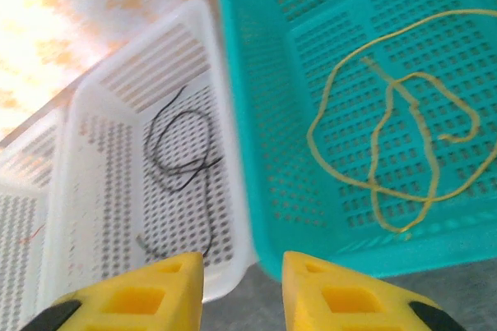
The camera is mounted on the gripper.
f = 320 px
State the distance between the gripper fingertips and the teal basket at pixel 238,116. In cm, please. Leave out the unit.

20

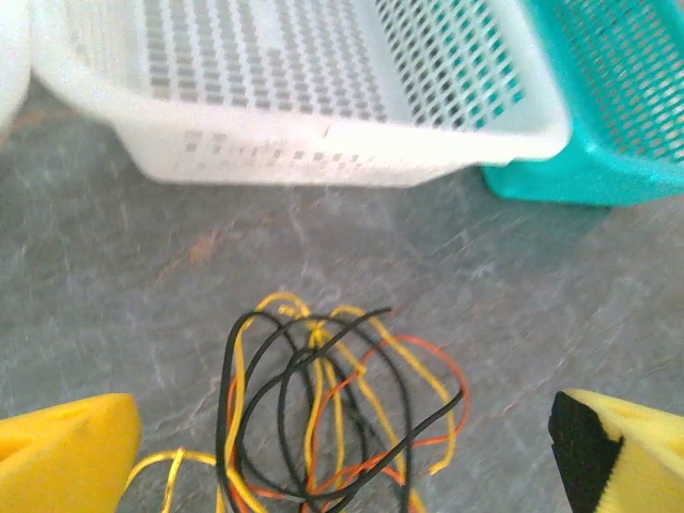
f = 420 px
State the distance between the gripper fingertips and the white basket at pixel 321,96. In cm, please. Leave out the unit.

26

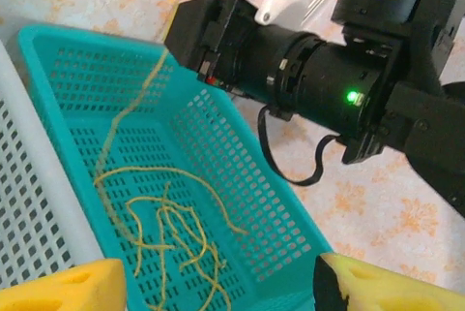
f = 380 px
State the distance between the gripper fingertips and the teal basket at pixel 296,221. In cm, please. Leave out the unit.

36

